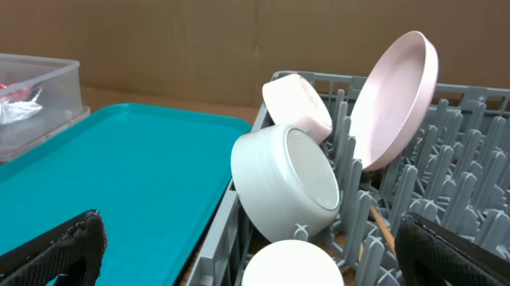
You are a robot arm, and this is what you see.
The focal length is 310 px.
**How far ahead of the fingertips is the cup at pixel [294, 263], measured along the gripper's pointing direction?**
52 mm

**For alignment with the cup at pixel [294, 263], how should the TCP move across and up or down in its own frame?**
right 26 mm and down 78 mm

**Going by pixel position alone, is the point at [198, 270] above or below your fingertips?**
below

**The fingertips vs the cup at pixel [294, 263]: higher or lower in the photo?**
higher

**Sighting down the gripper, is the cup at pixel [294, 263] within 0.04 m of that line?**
no

